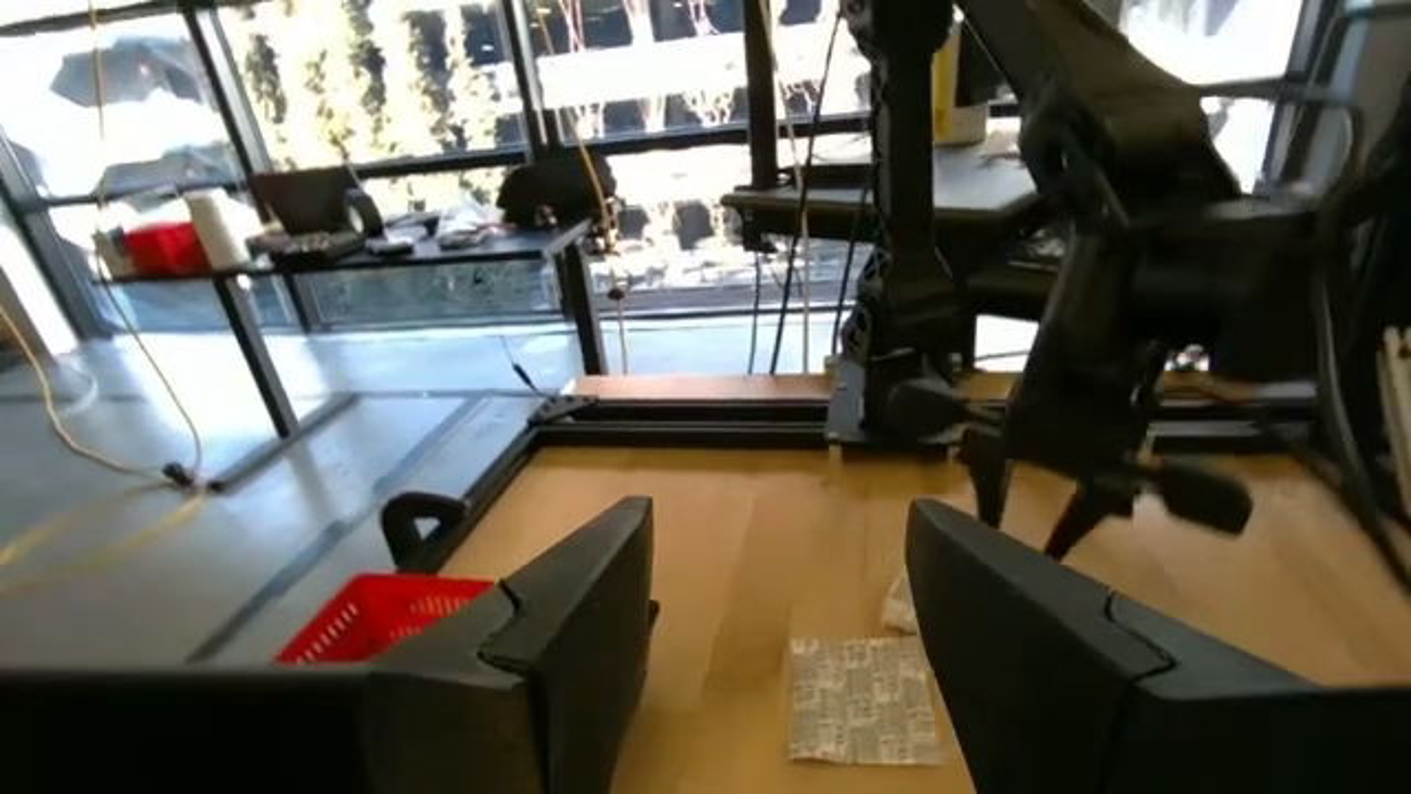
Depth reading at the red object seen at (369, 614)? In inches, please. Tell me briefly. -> 19.2 in, roughly.
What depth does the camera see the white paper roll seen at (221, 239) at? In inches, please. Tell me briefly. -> Somewhere near 81.4 in.
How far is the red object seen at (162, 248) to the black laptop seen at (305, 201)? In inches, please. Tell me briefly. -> Roughly 16.3 in in a straight line.
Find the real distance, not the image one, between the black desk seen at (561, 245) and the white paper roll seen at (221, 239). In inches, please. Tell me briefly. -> Straight line: 41.8 in.
